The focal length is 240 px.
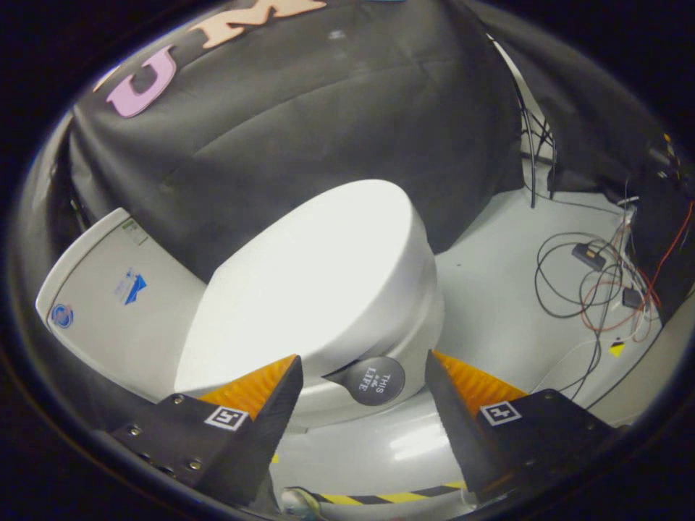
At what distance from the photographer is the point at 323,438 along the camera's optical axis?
346 millimetres

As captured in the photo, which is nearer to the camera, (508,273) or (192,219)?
(508,273)

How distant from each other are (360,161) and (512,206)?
58.1cm

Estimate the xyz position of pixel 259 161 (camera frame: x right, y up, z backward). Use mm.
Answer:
(-237, 303, -550)

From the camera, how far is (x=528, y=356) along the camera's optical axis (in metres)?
0.329

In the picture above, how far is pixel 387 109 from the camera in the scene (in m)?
0.477

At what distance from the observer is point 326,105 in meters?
0.466

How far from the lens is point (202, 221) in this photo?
64.8 centimetres

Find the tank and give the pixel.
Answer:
(113, 304)

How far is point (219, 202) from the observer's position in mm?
615

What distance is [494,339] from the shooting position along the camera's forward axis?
400 millimetres

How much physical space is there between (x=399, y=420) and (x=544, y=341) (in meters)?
0.341

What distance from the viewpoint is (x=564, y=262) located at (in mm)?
432

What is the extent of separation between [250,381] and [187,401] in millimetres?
40

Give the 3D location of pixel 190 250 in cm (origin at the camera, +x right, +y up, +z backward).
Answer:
(-55.9, 4.8, -71.0)

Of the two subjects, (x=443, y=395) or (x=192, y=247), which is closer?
(x=443, y=395)

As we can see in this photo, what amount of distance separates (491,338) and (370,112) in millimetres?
664

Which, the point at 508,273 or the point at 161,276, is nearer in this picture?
the point at 161,276
